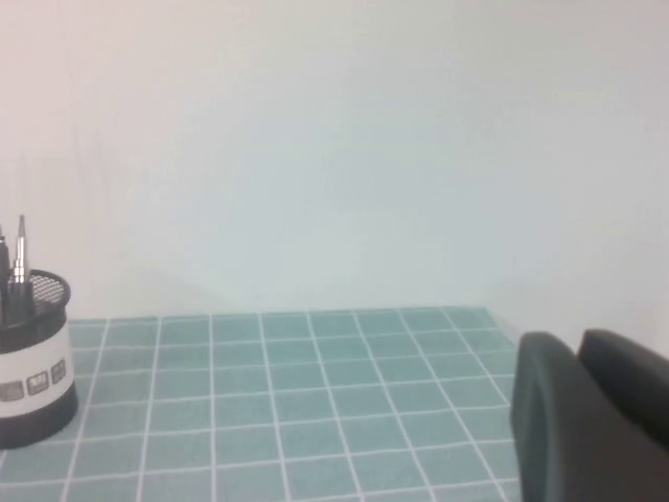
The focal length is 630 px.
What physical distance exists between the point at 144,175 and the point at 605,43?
428 millimetres

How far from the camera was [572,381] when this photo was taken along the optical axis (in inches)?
3.75

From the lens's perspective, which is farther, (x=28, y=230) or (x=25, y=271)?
(x=28, y=230)

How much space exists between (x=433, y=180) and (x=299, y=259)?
0.149m

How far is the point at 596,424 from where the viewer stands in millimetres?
83

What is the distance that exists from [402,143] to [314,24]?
13.2cm

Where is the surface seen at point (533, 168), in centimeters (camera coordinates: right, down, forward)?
(20.1, -8.6, 61.1)

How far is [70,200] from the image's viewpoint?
55.3 cm

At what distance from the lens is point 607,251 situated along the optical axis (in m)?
0.666

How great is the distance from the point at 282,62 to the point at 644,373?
1.566ft

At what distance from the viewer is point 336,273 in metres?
0.625

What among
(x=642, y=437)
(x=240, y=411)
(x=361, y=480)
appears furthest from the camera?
(x=240, y=411)

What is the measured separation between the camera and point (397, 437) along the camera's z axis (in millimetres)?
480

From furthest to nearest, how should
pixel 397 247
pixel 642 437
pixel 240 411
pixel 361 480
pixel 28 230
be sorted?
1. pixel 397 247
2. pixel 28 230
3. pixel 240 411
4. pixel 361 480
5. pixel 642 437

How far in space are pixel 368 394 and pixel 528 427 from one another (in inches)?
16.67

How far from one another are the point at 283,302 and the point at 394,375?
0.465 feet

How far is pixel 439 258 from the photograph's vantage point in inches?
25.08

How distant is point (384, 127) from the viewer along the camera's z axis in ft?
1.864

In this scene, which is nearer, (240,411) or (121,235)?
(240,411)

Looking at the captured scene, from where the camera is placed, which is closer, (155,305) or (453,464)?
(453,464)

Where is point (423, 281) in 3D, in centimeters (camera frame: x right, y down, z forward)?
(10.1, 2.4, 64.6)

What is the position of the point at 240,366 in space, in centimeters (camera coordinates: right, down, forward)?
(-7.3, 9.4, 54.6)

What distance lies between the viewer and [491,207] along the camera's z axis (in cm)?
62.2
